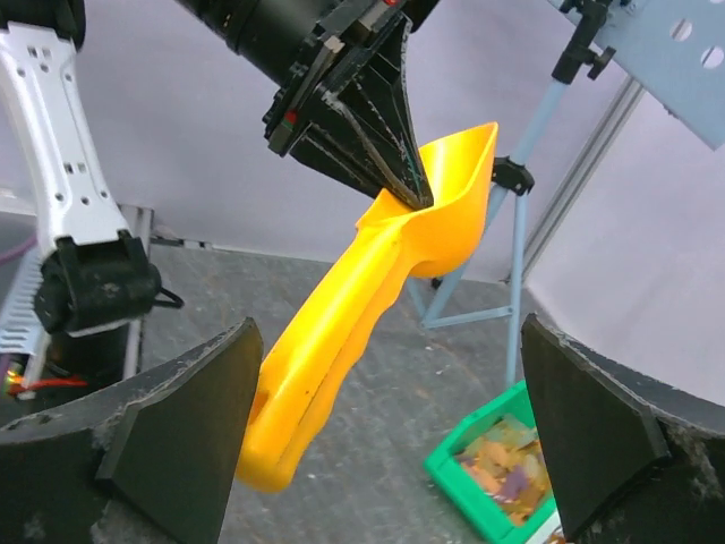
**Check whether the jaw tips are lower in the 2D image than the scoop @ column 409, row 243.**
Yes.

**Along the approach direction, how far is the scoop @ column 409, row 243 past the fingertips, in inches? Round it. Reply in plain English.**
The fingertips would draw level with the scoop @ column 409, row 243 after a forward move of 2 inches.

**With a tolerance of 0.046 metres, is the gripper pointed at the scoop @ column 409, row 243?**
yes

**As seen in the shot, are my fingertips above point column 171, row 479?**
Yes.

